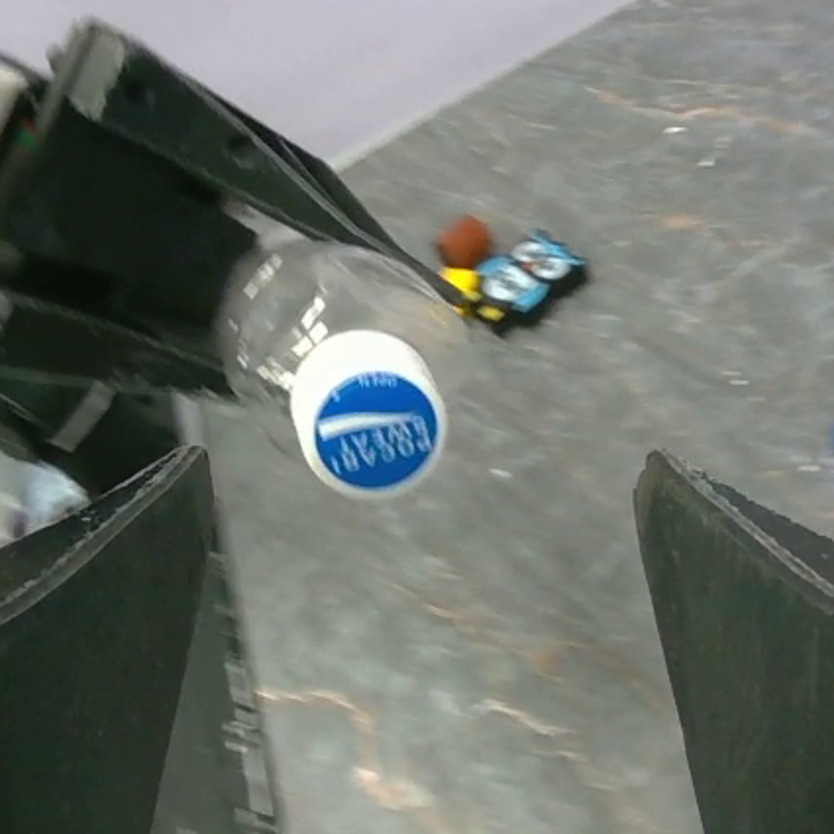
Input: Check whether the width of the white cap seen at (365, 403) is under 4.8 centimetres. (yes/no)
Output: Yes
Input: distance camera the bottle seen at (342, 334)
Answer in cm.
Output: 17.6 centimetres
Input: If you measured straight from the white cap seen at (365, 403) to the bottle seen at (342, 334) with a ruler, what would you get, in cm?
Output: 1.9 centimetres
Input: How far is the white cap seen at (365, 403) from me, looking through this camera, in cm?
Output: 16.3 centimetres
